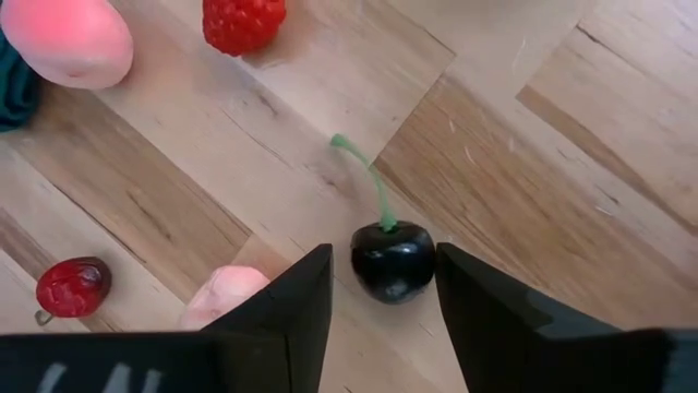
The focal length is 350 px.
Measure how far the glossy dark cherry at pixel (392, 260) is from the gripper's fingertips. About 0.4 cm
